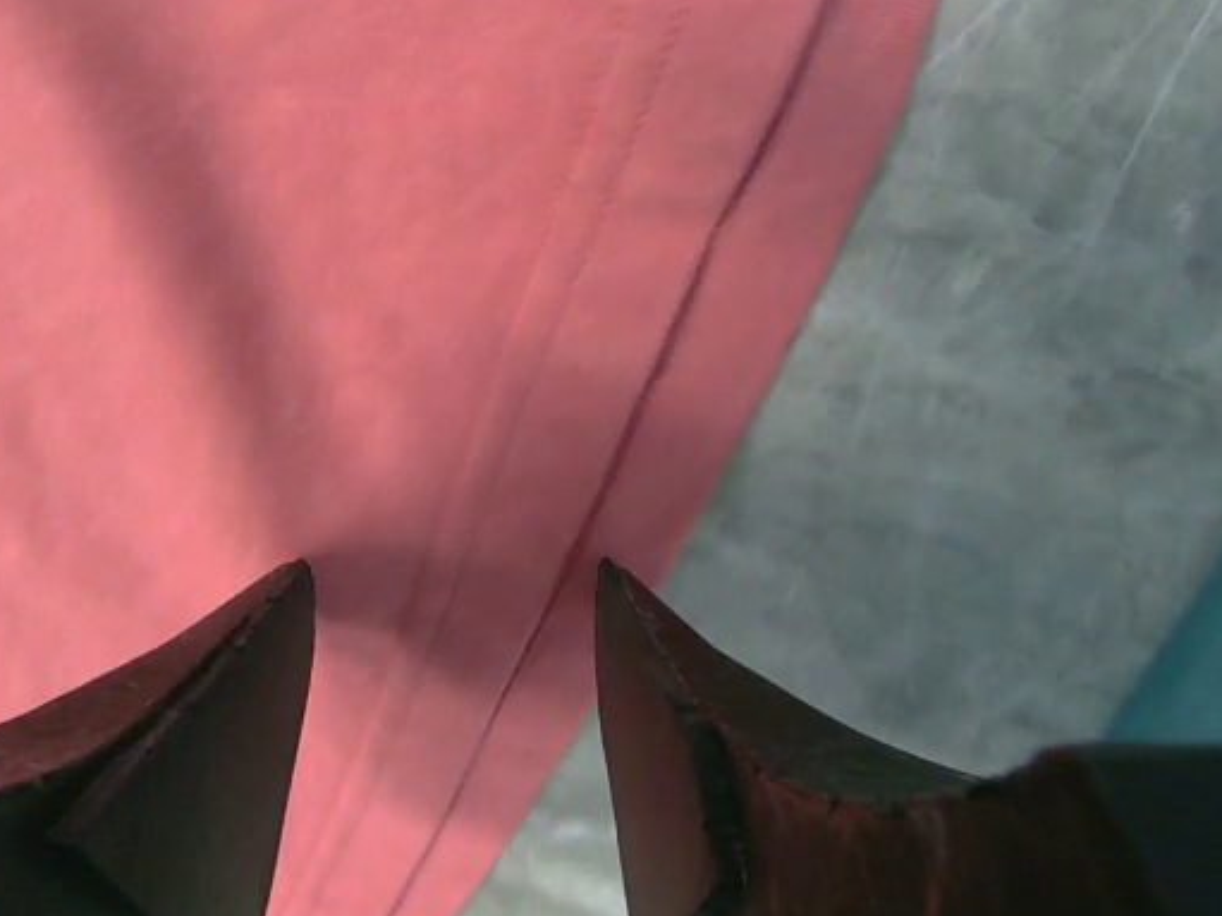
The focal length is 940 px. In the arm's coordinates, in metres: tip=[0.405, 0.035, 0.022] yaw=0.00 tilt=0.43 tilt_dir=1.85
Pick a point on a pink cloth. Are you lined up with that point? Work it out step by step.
Pink cloth: at (163, 247)
Where the gripper would land: (455, 568)
Offset right in the picture ≈ -0.042 m
Offset up in the picture ≈ 0.052 m
Picture right, in the arm's axes = (cos(yaw), sin(yaw)) = (cos(0.00), sin(0.00)) = (1.000, 0.000)
Picture up, in the arm's axes = (-sin(yaw), cos(yaw)) = (0.000, 1.000)
Move = offset right × picture right + offset up × picture up = -0.042 × (1.000, 0.000) + 0.052 × (0.000, 1.000) = (-0.042, 0.052) m
Target = tip + move = (0.405, 0.035) + (-0.042, 0.052) = (0.363, 0.087) m
Distance to move = √((-0.042)² + 0.052²) = 0.067 m
Lined up (within 0.02 m)? 0.067 ≥ 0.02, so no
